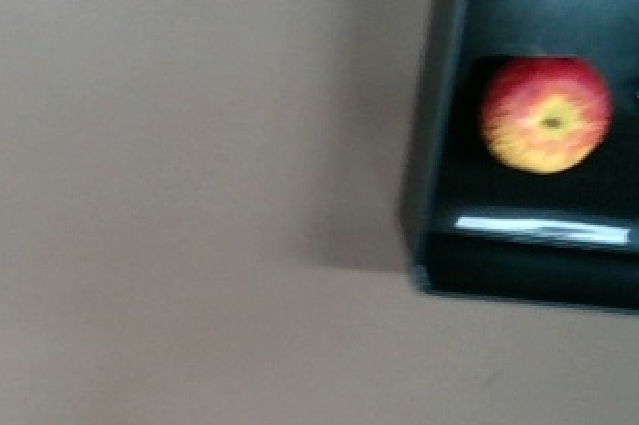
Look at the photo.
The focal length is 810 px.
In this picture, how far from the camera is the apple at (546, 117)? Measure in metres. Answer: 0.484 metres.
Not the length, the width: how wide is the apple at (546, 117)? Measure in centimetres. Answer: 7.7 centimetres.
